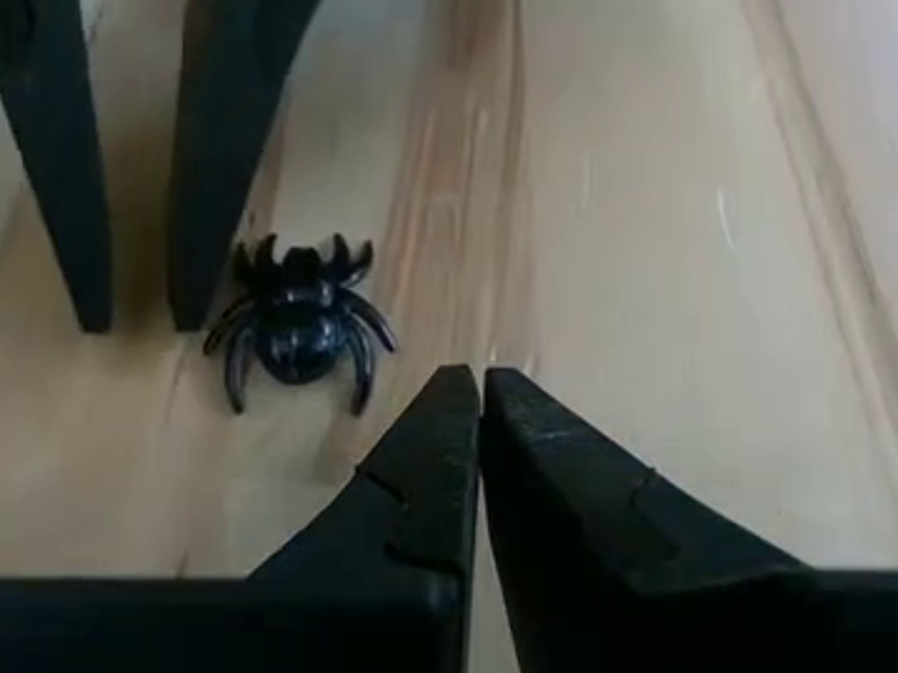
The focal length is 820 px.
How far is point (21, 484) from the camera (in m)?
0.110
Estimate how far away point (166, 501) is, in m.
0.109
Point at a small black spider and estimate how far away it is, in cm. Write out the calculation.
Pixel: (303, 318)
Opposite edges: (219, 322), (389, 326)
Apparent size = sqrt((389 - 219)**2 + (326 - 322)**2) = 170 px
Physical size ~ 2.6 cm
Depth = focal length * physical size / apparent size = 820 * 2.6 / 170 = 12.5 cm
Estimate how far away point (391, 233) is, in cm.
13.5
